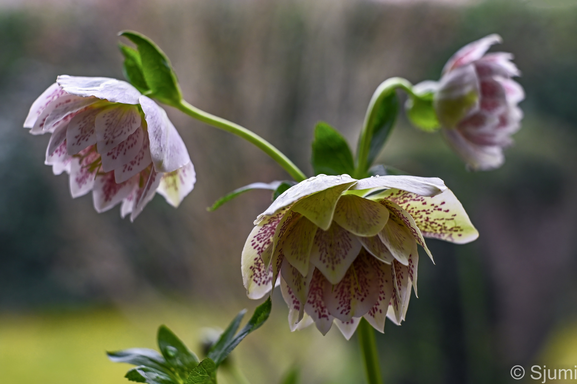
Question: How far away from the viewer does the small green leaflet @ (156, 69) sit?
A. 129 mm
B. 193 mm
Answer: B. 193 mm

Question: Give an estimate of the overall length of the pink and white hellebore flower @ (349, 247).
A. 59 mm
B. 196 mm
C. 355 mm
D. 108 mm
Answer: A. 59 mm

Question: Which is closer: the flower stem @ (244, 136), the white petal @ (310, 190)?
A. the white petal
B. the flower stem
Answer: A. the white petal

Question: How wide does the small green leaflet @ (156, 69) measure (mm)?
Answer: 9 mm

